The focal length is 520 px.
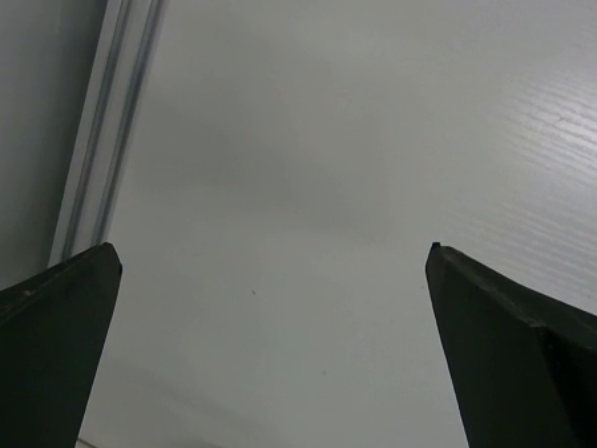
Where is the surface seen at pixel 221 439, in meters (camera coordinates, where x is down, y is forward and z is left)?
(0.152, 0.376, 0.055)

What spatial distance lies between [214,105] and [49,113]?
7.00 inches

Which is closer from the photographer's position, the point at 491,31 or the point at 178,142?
the point at 491,31

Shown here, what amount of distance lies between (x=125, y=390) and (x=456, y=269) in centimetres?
33.0

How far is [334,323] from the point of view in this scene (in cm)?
33.3

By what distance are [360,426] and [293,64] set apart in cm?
23.3

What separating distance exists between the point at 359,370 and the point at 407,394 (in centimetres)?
3.3

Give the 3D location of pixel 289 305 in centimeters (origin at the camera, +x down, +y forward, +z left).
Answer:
(5.1, 33.7, 0.6)

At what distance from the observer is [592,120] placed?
10.55 inches

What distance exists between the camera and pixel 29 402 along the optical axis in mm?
101

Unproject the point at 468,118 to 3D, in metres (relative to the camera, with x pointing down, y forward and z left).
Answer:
(-0.058, 0.282, -0.093)

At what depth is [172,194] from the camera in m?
0.339

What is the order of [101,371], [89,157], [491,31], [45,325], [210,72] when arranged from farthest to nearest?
[101,371], [89,157], [210,72], [491,31], [45,325]

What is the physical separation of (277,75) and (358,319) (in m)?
0.157

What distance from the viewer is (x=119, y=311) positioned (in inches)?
14.62

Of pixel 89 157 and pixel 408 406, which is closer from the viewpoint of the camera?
pixel 408 406

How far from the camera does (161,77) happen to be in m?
0.320

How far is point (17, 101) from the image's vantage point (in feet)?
1.239

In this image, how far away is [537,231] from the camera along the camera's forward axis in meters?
0.289

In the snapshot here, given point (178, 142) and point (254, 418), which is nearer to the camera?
point (178, 142)

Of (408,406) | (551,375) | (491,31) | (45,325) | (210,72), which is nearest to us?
(551,375)

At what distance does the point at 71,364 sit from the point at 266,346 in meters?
0.238

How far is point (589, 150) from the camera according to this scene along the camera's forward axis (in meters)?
0.272
